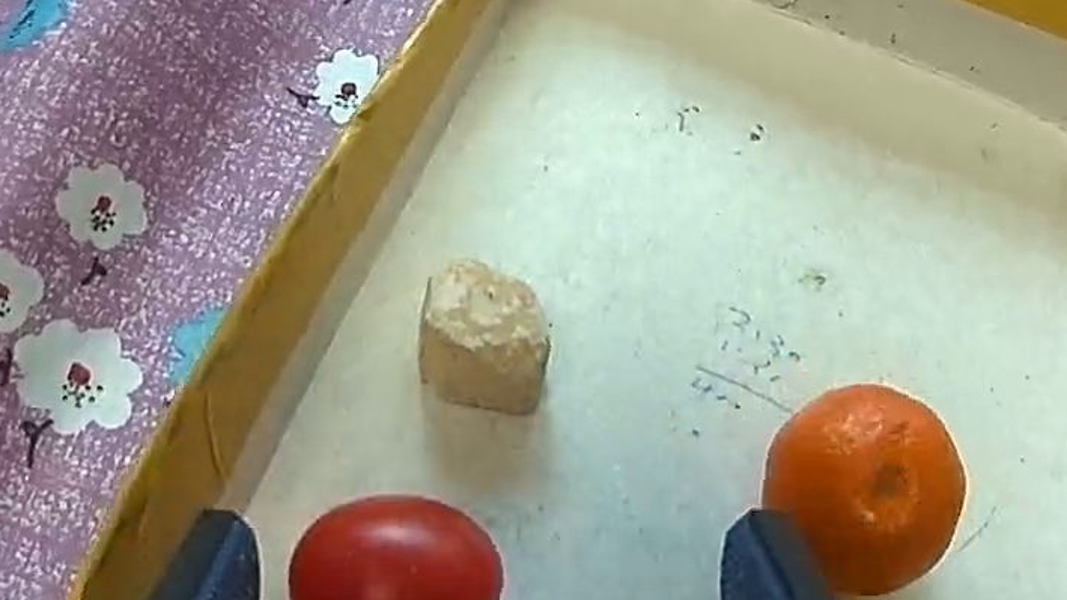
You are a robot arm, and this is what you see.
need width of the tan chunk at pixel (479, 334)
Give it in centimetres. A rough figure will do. Maybe 2 centimetres.
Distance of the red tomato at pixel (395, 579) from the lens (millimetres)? Its depth is about 130 millimetres.
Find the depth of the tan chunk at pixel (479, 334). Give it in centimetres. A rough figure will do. Its depth is about 16 centimetres.
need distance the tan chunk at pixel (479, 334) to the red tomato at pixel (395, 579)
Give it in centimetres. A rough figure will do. Looks like 5 centimetres.
